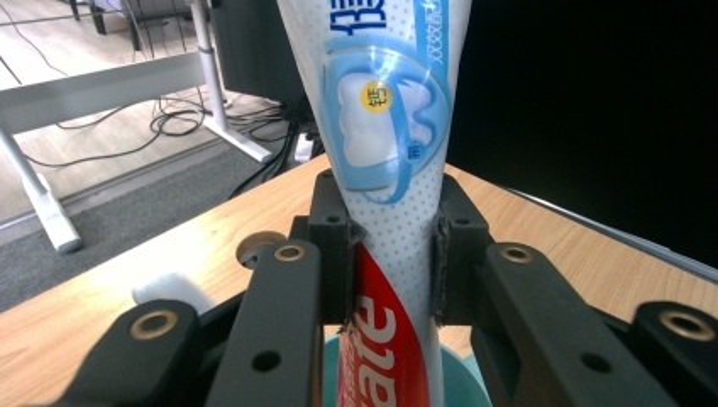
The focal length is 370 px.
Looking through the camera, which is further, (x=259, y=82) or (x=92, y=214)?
(x=259, y=82)

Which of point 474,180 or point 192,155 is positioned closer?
point 474,180

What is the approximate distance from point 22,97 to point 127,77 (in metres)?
0.312

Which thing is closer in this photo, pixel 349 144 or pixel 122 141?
pixel 349 144

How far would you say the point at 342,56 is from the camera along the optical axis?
0.074 meters

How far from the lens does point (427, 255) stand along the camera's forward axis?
87 millimetres

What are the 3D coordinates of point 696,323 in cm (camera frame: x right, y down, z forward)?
(5.6, 2.0, 6.1)

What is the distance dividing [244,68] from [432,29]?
71.39 inches

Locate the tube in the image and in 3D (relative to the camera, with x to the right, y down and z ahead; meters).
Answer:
(385,170), at (0.006, -0.007, 0.080)

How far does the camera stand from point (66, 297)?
288mm

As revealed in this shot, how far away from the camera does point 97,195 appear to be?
1.345m

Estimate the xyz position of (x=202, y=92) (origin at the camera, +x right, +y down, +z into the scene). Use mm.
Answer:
(-840, -596, 1960)

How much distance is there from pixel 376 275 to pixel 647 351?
1.98 inches

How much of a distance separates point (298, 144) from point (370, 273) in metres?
1.511

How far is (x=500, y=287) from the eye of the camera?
0.224ft

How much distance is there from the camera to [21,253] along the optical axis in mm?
1123

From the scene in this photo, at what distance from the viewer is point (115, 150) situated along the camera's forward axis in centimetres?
156.7

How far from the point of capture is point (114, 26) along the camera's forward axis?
8.132 ft
